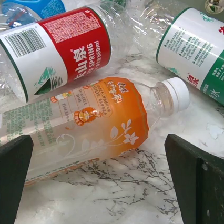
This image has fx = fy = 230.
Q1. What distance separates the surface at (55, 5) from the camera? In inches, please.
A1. Estimated at 10.0in.

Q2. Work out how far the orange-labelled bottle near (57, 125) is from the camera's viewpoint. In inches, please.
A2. 6.1in.

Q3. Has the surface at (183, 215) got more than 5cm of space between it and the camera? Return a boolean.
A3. True

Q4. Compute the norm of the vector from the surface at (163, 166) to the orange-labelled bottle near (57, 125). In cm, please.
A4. Close to 10.3cm.

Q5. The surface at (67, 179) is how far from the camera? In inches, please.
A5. Close to 7.8in.

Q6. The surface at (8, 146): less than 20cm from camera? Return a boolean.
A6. True

